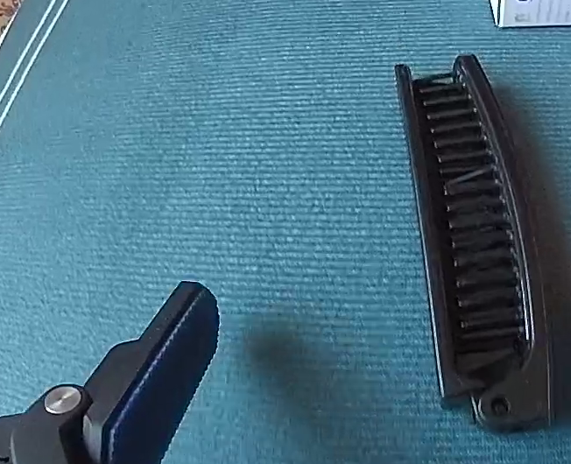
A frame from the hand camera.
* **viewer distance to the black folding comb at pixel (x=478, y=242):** 11 centimetres
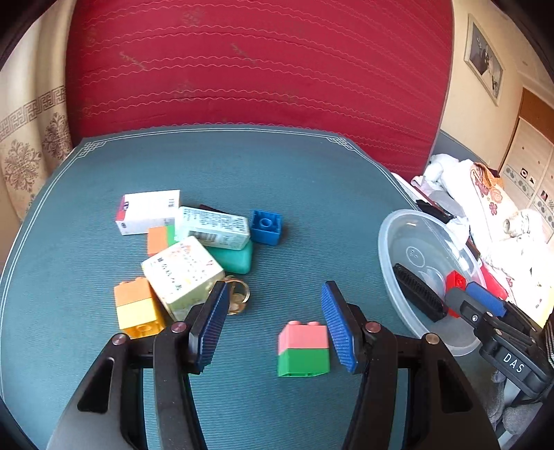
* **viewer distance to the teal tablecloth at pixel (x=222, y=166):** 33 centimetres
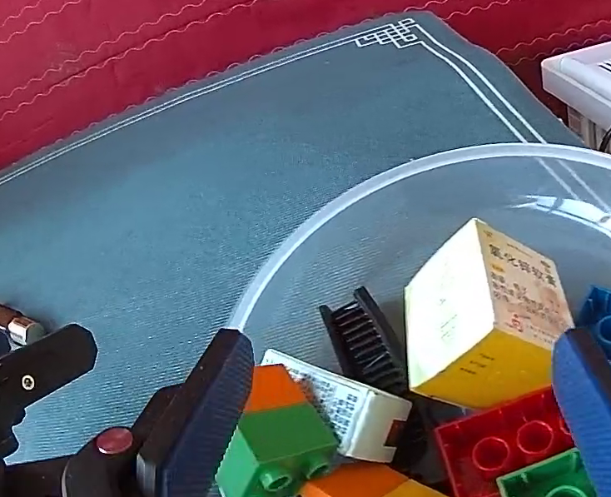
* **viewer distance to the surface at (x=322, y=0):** 63 centimetres
